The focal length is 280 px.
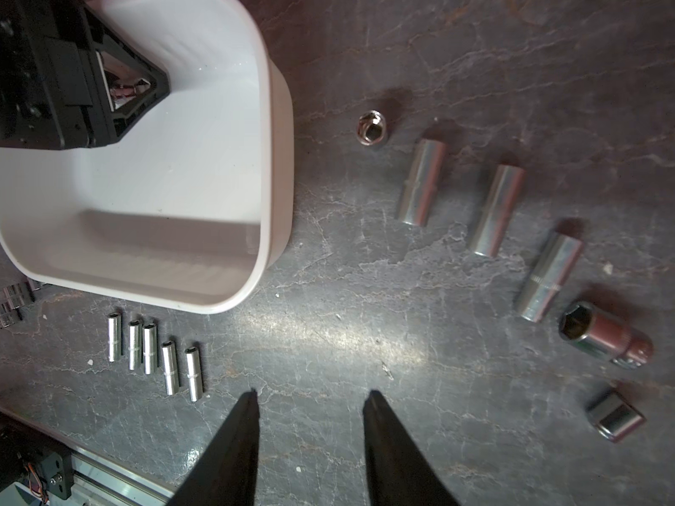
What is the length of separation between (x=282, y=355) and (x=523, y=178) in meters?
0.199

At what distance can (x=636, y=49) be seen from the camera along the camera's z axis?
0.509 feet

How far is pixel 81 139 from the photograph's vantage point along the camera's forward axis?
0.133m

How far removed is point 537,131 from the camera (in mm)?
170

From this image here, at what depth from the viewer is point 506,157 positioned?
0.575 feet

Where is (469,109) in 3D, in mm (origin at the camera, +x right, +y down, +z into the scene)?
(76, -78, 174)

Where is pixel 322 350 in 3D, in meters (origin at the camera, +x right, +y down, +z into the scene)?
(-0.013, 0.071, 0.224)

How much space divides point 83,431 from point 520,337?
47.0 cm

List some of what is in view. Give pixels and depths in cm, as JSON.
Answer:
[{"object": "box", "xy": [271, 175], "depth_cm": 13.9}]

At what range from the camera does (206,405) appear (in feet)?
0.864

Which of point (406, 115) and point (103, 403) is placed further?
point (103, 403)

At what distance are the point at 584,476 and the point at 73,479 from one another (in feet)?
1.773

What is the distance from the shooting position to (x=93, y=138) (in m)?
0.142

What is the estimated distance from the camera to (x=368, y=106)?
0.608 ft

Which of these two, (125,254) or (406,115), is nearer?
(406,115)

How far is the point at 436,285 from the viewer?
0.647ft

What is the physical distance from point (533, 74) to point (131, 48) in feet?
0.782

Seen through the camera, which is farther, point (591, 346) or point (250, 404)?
point (591, 346)
